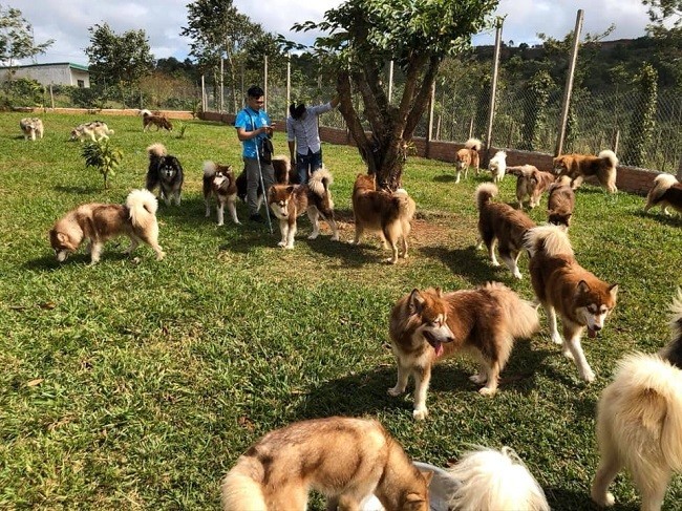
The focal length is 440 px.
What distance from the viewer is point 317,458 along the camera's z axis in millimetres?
2379

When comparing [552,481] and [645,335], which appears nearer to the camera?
[552,481]

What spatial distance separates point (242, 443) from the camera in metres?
3.32

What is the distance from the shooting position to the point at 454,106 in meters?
17.4

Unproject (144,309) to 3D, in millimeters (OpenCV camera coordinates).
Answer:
(-2253, 613, 5043)

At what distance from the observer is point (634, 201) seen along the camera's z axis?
1039 cm

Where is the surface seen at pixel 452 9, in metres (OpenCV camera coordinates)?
(1.76, -3.87, 6.94)

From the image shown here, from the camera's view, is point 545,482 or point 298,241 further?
point 298,241

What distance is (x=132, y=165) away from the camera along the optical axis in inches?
524

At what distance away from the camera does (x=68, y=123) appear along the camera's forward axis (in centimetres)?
2369

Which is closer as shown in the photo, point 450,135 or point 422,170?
point 422,170

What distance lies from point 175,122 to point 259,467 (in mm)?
30998

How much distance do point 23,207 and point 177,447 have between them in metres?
7.59

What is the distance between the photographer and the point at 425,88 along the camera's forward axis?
8195mm

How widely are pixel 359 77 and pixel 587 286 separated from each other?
19.0 feet

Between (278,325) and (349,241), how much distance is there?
10.5 ft

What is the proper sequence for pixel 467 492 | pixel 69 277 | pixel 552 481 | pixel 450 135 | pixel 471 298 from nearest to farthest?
1. pixel 467 492
2. pixel 552 481
3. pixel 471 298
4. pixel 69 277
5. pixel 450 135

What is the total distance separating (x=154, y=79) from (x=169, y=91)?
275 cm

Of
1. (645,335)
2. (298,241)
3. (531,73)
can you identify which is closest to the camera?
(645,335)

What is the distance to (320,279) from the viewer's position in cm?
619

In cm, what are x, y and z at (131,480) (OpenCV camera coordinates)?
(-142, 152, 298)

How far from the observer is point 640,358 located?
2.67 meters

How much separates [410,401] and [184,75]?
168ft
